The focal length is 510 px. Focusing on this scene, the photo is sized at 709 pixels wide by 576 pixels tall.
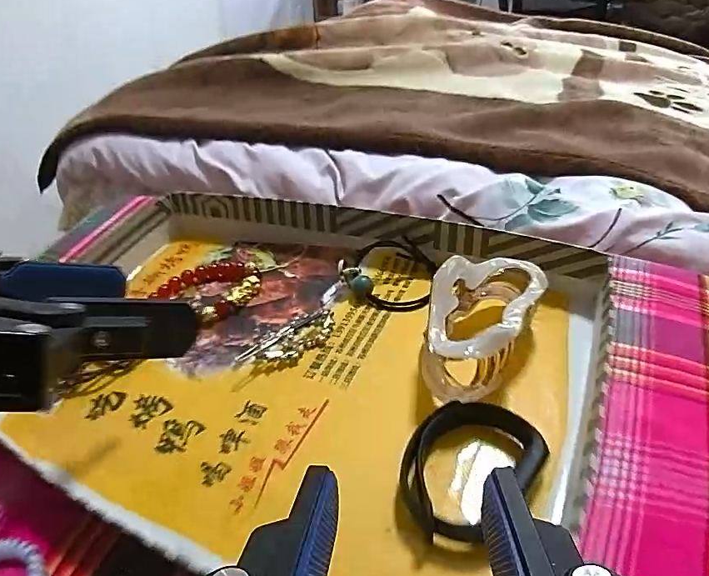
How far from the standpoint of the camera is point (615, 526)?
171 millimetres

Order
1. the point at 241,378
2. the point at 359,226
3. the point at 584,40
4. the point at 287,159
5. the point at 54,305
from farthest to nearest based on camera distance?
1. the point at 584,40
2. the point at 287,159
3. the point at 359,226
4. the point at 241,378
5. the point at 54,305

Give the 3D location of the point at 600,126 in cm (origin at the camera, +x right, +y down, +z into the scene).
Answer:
(34.9, -24.6, 66.2)

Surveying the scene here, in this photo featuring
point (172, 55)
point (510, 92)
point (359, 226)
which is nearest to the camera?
point (359, 226)

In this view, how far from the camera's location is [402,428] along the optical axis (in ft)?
0.728

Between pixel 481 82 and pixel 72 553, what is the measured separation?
2.881ft

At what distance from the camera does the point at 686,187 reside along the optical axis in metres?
0.518

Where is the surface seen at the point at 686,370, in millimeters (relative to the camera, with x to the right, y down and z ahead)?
(178, 40, 231)

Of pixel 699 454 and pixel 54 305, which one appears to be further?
pixel 699 454

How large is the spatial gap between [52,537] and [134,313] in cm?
14.0

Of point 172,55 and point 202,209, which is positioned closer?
point 202,209

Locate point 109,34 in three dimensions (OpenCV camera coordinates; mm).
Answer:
(-803, -839, 1385)

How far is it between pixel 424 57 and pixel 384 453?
0.848 meters

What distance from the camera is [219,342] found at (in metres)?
0.281

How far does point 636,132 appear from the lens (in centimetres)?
64.8

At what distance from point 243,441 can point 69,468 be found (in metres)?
0.098

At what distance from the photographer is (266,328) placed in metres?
0.286

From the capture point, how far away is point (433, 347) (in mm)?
214

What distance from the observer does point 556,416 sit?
21.8 centimetres

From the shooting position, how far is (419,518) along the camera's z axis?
0.178 metres

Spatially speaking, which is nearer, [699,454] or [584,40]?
[699,454]

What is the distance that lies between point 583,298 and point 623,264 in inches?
2.53

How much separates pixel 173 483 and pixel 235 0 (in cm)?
213.8
